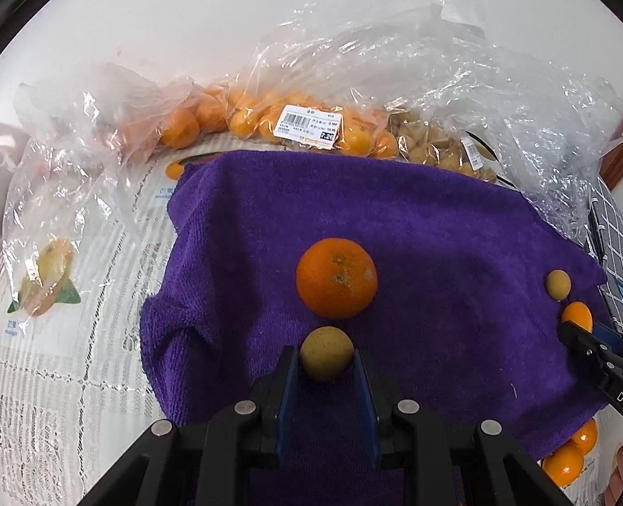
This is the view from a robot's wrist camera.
spatial distance the purple towel at (x=420, y=224) to the tan longan at (x=326, y=352): 0.13m
the mandarin at (x=337, y=277) z-depth: 0.13m
more distant of the purple towel at (x=420, y=224) / the tan longan at (x=326, y=352): the purple towel
farthest of the spot at (x=426, y=183) and the spot at (x=271, y=368): the spot at (x=426, y=183)
the spot at (x=279, y=370) or the spot at (x=258, y=364) farther away: the spot at (x=258, y=364)
